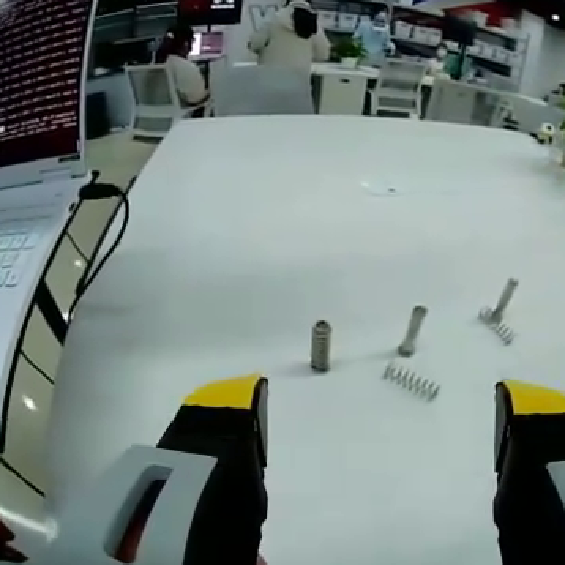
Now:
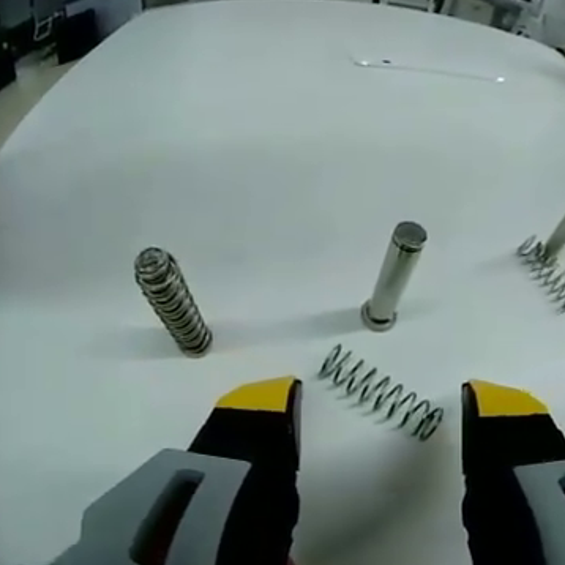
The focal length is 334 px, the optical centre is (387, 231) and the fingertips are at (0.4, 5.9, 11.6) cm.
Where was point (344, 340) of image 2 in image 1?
[392, 361]
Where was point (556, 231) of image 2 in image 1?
[499, 302]
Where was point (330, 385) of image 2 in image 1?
[390, 382]
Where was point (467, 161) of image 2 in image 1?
[451, 263]
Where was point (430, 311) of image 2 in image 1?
[431, 347]
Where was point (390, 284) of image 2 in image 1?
[414, 333]
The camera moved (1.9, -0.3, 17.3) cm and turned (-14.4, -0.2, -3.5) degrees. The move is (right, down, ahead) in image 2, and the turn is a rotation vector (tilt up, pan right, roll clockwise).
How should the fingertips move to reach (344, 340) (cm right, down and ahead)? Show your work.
Match in image 1: (392, 361)
Lens distortion: too large to triangulate
Depth ≈ 14.2 cm
Right of the camera ≈ -1.9 cm
Down from the camera ≈ 4.8 cm
Offset = (right, down, depth) - fingertips = (-1.9, 4.8, 14.2) - (0.4, 5.9, 11.6) = (-2.3, -1.1, 2.6) cm
Between the fingers? no
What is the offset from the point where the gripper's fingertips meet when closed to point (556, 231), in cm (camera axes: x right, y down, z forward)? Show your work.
Match in image 1: (499, 302)
Lens distortion: too large to triangulate
Depth ≈ 18.9 cm
Right of the camera ≈ 10.5 cm
Down from the camera ≈ 0.0 cm
Offset = (right, down, depth) - fingertips = (10.5, 0.0, 18.9) - (0.4, 5.9, 11.6) = (10.1, -5.9, 7.3) cm
Between the fingers? no
